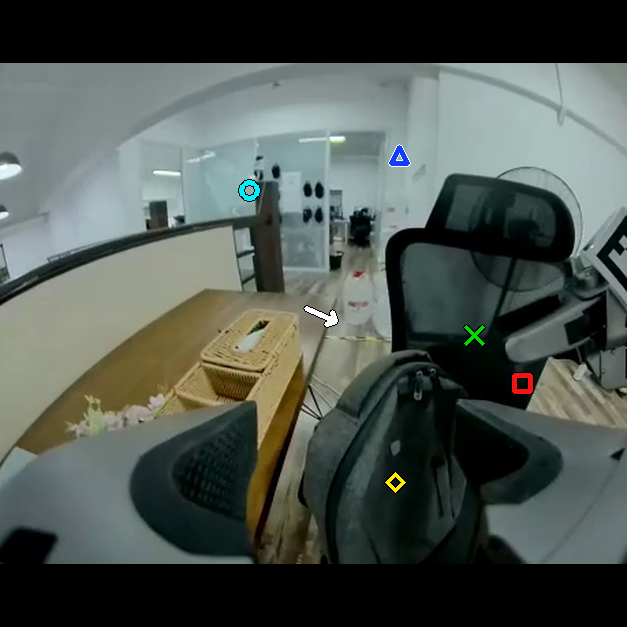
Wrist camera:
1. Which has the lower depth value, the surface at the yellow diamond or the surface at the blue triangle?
The surface at the yellow diamond
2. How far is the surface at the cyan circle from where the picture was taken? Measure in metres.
Approximately 3.27 meters
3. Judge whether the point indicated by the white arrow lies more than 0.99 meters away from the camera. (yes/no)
Yes
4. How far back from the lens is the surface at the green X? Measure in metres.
Approximately 0.43 meters
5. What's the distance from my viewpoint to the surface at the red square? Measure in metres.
Approximately 0.38 meters
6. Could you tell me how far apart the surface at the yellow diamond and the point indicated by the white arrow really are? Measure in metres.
Approximately 1.82 meters
